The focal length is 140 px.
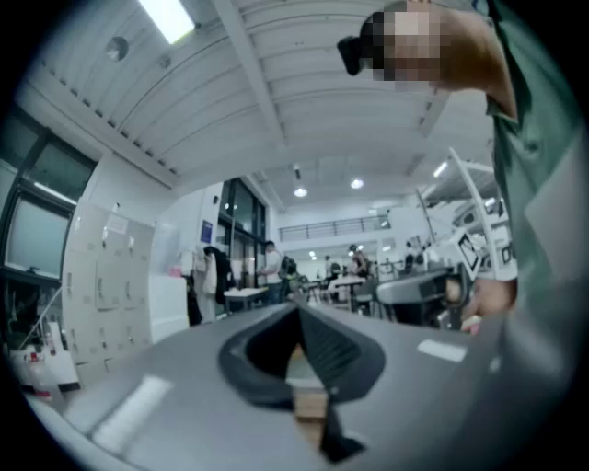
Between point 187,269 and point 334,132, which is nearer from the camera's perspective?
point 334,132

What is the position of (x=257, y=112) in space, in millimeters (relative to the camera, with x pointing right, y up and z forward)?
(-397, 1266, 1114)

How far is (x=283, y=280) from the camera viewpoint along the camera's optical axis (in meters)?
2.372

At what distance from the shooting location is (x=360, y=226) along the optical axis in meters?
5.925

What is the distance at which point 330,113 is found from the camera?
1.150 m

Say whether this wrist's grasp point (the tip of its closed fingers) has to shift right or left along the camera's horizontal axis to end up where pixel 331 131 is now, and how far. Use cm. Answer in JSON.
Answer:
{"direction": "right", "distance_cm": 40.2}

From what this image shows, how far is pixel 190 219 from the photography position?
6.998 feet

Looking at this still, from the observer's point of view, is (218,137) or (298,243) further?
(298,243)

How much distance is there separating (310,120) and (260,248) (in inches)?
198.37

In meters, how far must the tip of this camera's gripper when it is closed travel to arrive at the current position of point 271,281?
2.375

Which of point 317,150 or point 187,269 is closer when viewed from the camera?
point 317,150

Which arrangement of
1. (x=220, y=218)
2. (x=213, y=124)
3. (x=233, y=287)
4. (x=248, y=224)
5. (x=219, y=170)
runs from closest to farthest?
1. (x=213, y=124)
2. (x=219, y=170)
3. (x=233, y=287)
4. (x=220, y=218)
5. (x=248, y=224)

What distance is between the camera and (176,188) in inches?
66.81

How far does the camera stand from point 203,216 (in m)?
2.441

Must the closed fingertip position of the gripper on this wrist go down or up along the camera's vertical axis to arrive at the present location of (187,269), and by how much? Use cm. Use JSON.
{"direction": "down", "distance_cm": 41.7}

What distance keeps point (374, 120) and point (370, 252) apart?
5.556m

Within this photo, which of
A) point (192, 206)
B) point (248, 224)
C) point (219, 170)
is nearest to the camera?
point (219, 170)

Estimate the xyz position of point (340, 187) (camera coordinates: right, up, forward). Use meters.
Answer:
(2.008, 2.257, 6.004)

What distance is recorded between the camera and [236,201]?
4277 millimetres

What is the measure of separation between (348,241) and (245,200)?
4576mm

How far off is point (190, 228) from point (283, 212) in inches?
194.35

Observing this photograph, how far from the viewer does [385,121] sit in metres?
1.150

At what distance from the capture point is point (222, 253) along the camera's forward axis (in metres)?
2.472

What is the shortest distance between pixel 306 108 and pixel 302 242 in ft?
17.657

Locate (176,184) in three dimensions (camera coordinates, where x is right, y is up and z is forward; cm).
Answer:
(-188.7, 82.1, 171.5)

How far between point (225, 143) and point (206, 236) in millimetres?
1788

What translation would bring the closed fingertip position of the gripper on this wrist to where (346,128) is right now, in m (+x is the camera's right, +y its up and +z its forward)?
(0.569, 1.296, 1.197)
